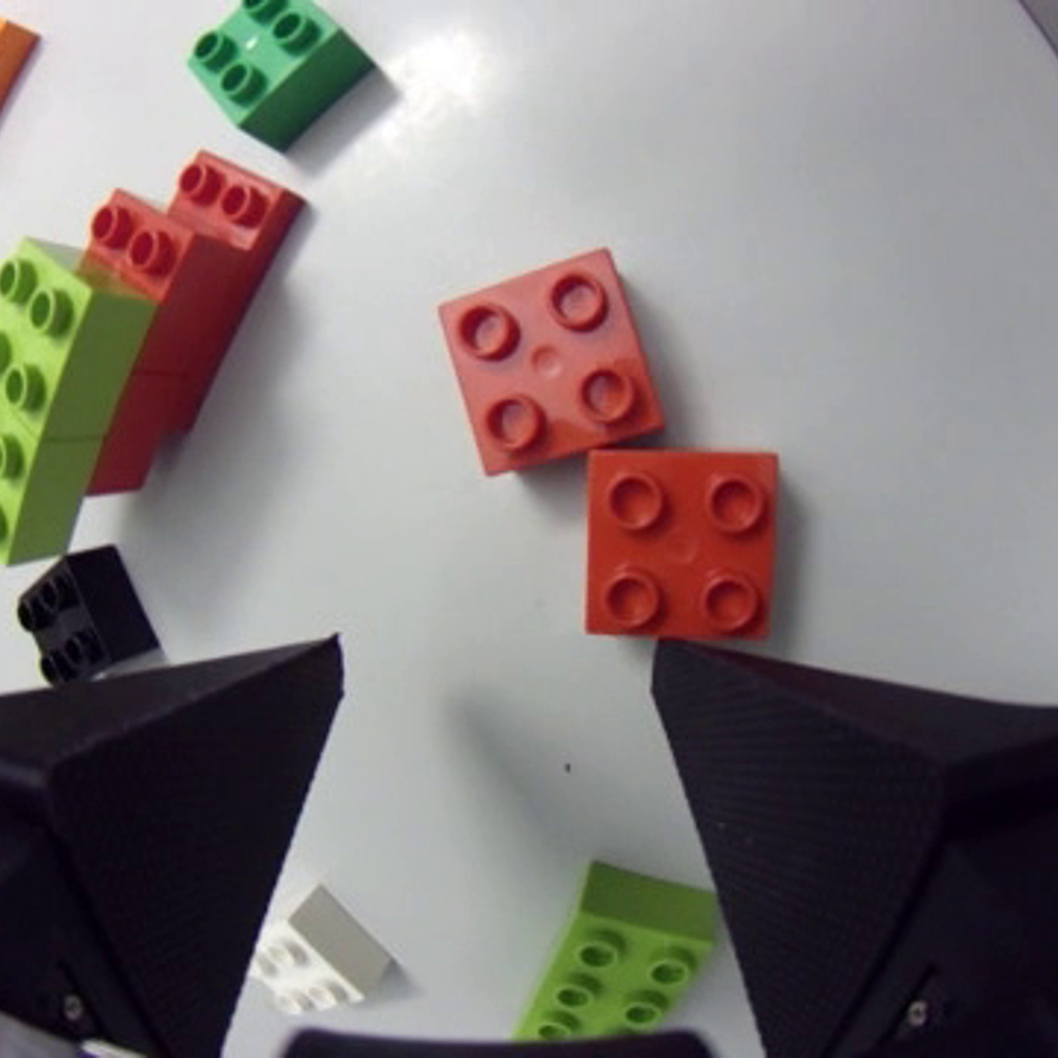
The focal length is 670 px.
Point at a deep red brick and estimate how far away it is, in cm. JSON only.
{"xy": [680, 542], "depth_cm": 10.4}
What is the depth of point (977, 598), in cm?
10.7
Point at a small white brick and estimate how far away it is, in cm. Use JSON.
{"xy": [318, 947], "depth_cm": 13.7}
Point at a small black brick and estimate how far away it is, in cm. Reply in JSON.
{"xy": [89, 612], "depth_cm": 14.4}
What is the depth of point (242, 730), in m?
0.082
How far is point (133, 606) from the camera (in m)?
0.158
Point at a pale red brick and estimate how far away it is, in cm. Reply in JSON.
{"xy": [553, 360], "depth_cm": 10.8}
